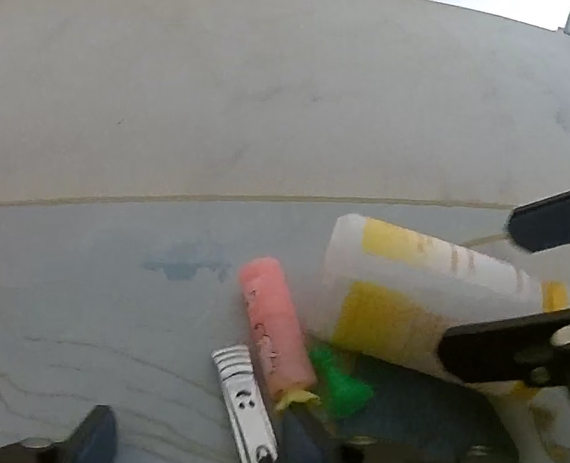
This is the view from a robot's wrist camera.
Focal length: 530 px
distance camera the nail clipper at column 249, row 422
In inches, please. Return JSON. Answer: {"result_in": 6.2}
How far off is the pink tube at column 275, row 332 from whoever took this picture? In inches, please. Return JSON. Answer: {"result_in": 6.9}
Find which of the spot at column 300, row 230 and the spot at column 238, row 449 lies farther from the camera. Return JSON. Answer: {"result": "spot at column 300, row 230"}
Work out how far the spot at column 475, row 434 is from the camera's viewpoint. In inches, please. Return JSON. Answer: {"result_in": 6.7}
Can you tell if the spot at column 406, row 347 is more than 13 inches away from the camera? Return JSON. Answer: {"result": false}
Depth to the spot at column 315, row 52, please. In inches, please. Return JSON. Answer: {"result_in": 14.0}
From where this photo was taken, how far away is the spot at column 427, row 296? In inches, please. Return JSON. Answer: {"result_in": 6.2}
